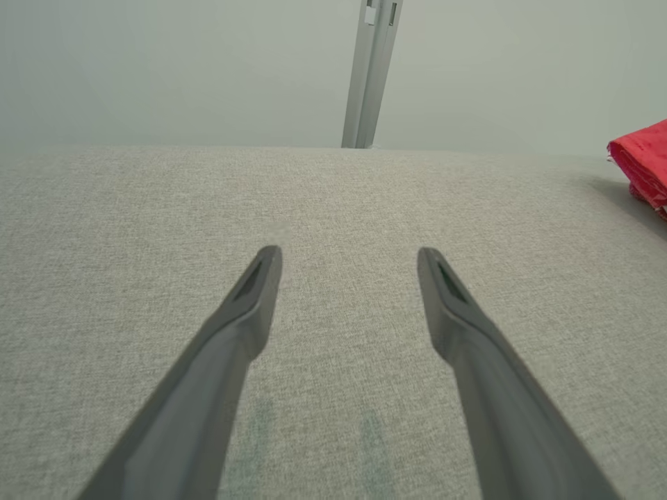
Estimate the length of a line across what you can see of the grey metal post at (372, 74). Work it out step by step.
Real size ~ 7.0 cm
Edges: (351, 71), (386, 76)
Size in pixels = sqrt((386 - 351)**2 + (76 - 71)**2) = 35 px
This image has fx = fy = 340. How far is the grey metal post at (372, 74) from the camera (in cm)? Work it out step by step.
Distance from the camera = focal length * real size / size in pixels = 340 * 7.0 / 35 = 68.0 cm
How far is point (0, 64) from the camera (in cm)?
48.7
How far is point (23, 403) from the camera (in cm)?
13.3
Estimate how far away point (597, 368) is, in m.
0.185
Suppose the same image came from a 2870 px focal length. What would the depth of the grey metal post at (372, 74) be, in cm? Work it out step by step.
Distance from the camera = focal length * real size / size in pixels = 2870 * 7.0 / 35 = 574.0 cm
